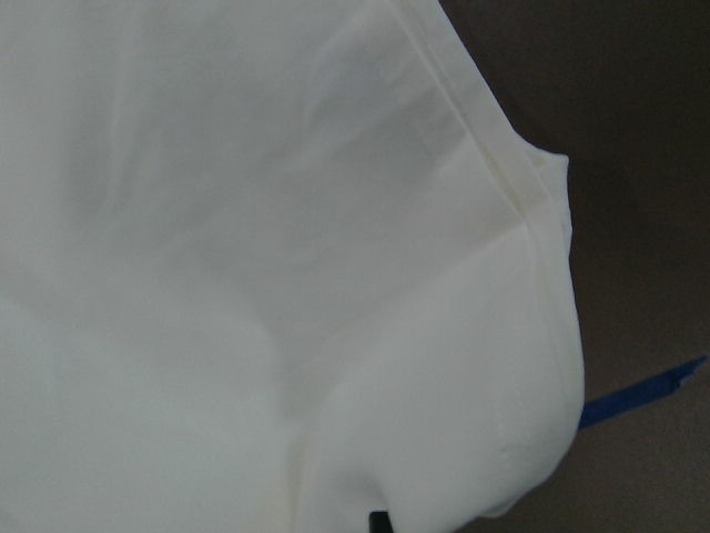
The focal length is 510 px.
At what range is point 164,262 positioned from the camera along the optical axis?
262mm

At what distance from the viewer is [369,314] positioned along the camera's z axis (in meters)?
0.241

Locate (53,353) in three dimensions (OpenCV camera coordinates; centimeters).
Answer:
(-16.5, 4.8, 27.9)

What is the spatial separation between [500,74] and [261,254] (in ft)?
0.449

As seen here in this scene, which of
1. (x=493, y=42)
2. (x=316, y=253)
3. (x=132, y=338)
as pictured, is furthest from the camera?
(x=132, y=338)

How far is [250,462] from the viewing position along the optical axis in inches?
9.85

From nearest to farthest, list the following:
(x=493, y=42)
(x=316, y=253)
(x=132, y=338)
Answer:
(x=493, y=42)
(x=316, y=253)
(x=132, y=338)

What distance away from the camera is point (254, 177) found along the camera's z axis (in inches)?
9.73

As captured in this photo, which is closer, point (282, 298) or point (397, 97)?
point (397, 97)

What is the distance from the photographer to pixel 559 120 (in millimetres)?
219

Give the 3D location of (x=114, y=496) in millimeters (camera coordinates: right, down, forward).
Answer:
(-128, 122, 270)

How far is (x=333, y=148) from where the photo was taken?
238mm

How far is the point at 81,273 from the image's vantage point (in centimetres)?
27.3

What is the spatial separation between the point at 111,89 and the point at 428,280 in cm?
18.2

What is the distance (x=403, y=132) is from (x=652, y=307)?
0.435 ft

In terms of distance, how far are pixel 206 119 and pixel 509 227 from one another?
15.2cm

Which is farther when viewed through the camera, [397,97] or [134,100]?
[134,100]

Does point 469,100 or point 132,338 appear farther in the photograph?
point 132,338

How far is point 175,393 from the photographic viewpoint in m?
0.260

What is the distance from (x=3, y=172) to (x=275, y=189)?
0.493 ft

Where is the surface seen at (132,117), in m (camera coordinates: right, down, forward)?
(-0.111, -0.074, 0.255)

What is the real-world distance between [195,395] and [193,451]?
0.090 ft

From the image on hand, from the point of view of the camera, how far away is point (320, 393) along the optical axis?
0.245m
